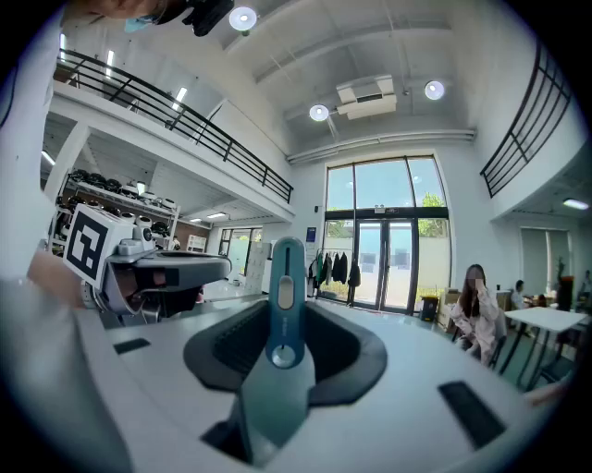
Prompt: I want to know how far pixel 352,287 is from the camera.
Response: about 335.6 cm

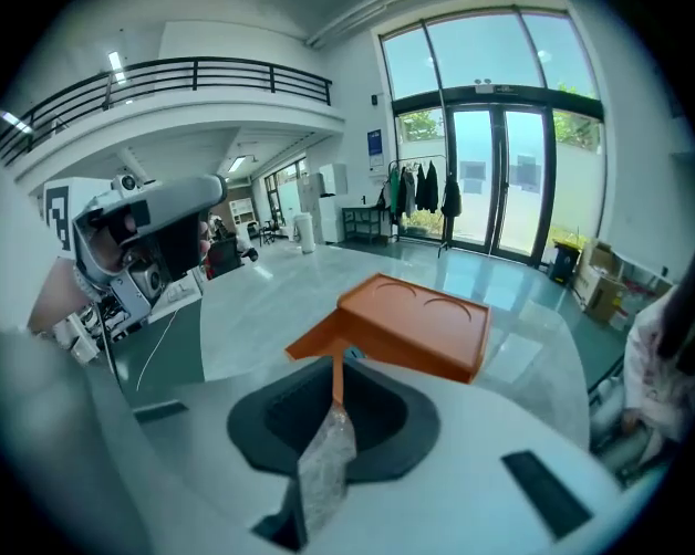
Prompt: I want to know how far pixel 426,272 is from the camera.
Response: about 49.8 cm

